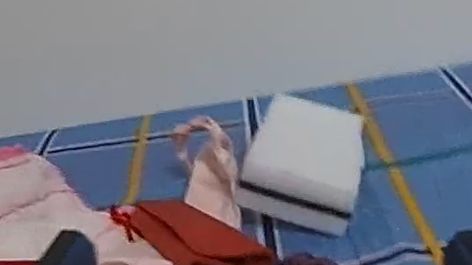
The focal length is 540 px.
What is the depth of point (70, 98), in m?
0.396
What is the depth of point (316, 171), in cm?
25.4
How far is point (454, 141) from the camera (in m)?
0.318
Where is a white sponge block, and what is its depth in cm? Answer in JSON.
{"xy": [303, 163], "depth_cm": 25.7}
